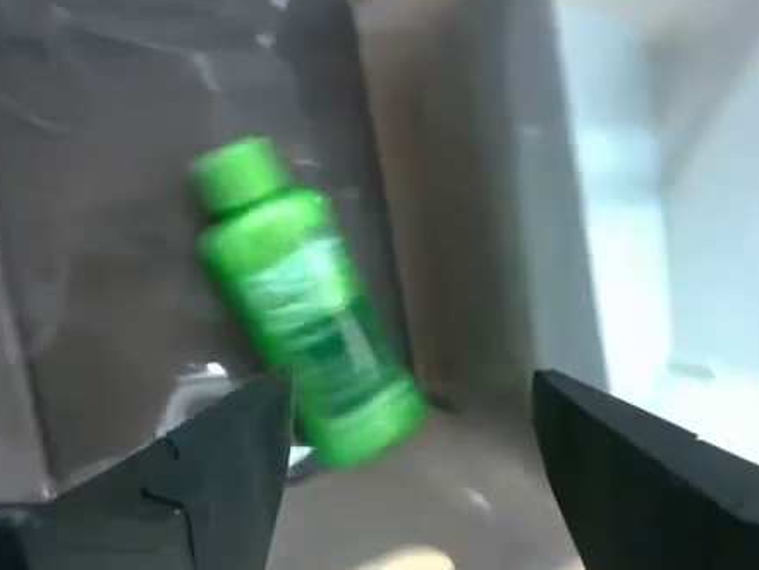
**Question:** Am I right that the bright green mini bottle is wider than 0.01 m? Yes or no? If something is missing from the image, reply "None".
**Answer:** Yes

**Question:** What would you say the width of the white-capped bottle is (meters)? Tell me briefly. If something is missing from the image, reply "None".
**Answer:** None

